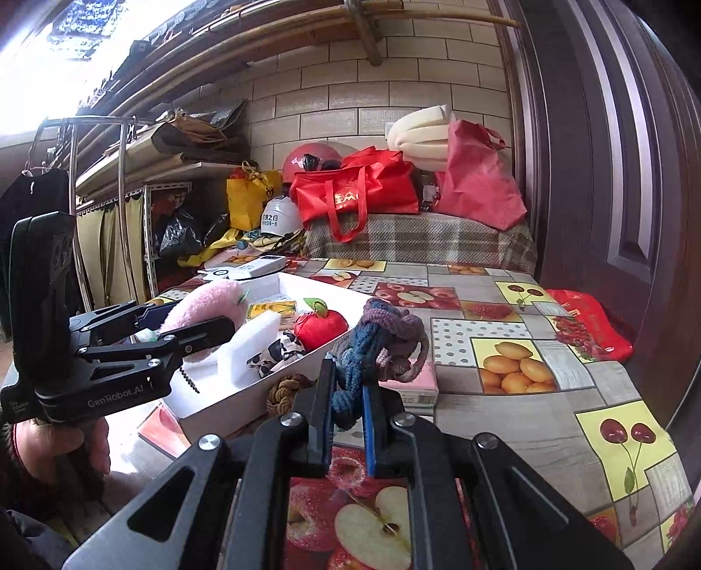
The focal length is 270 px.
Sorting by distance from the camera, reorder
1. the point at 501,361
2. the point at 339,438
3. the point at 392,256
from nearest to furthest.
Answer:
the point at 339,438 → the point at 501,361 → the point at 392,256

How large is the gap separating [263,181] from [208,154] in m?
0.266

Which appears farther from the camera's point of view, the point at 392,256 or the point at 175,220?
the point at 175,220

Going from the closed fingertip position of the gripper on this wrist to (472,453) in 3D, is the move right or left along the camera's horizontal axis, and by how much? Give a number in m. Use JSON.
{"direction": "right", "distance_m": 0.034}

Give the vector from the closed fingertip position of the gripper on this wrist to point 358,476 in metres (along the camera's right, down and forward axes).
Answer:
(0.007, 0.095, 0.037)

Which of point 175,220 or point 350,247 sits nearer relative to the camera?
point 350,247

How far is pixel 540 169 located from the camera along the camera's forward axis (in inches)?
24.84

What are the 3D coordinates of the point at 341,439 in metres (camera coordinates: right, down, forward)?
(-0.004, 0.118, 0.202)

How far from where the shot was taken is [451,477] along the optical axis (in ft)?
0.159

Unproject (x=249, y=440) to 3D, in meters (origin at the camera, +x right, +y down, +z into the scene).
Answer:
(-0.029, 0.042, 0.068)

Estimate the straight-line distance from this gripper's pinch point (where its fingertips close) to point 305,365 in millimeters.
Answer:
133

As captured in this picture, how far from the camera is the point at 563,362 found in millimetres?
261

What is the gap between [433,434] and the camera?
0.066m

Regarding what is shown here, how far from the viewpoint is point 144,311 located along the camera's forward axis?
16.7cm

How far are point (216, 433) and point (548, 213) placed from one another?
90.9 cm

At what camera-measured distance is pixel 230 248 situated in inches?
41.04

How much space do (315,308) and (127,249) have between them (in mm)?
950

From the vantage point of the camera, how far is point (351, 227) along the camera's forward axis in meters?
0.826

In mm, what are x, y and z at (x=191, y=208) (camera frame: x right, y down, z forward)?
(-740, -423, 1083)

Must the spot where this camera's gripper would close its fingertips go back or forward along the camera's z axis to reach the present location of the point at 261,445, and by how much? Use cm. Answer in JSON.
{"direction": "back", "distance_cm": 6.8}

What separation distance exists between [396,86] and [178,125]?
2.999 feet

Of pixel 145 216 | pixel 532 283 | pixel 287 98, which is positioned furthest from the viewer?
pixel 287 98

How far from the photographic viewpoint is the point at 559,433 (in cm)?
17.0

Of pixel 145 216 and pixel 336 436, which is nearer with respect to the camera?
pixel 336 436

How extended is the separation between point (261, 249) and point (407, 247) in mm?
530

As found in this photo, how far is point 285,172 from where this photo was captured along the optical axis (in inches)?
37.97

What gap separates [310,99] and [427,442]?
136.1cm
